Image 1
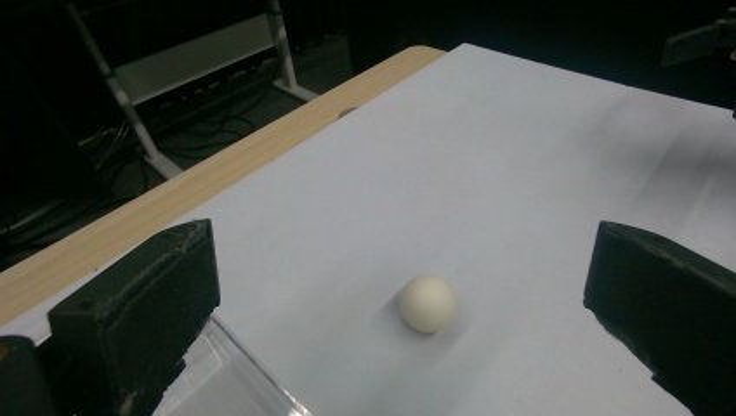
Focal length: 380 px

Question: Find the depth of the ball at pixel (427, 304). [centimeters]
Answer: Around 25.0 cm.

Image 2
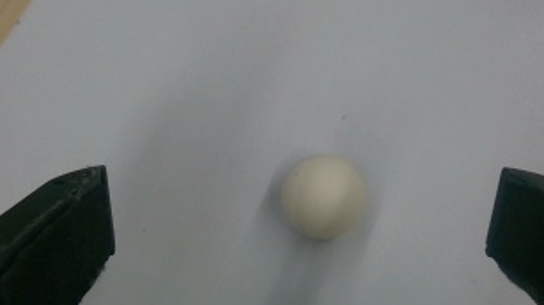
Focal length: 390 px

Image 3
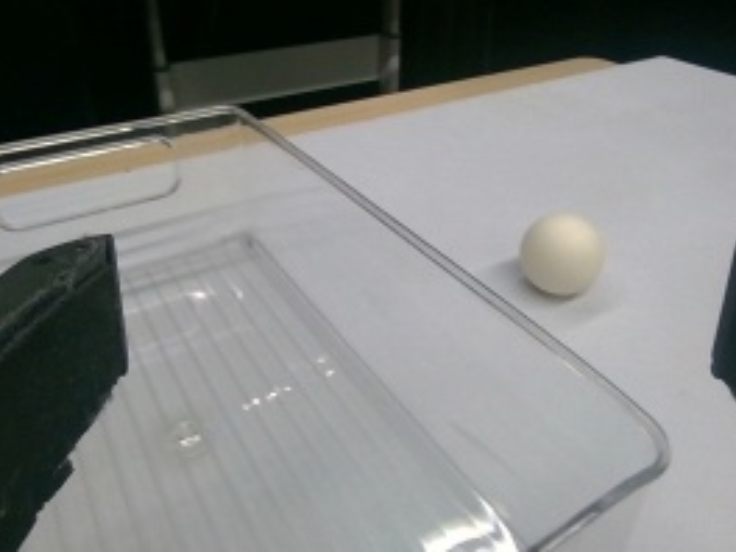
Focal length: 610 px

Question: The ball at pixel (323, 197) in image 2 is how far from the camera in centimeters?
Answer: The depth is 16.5 cm.

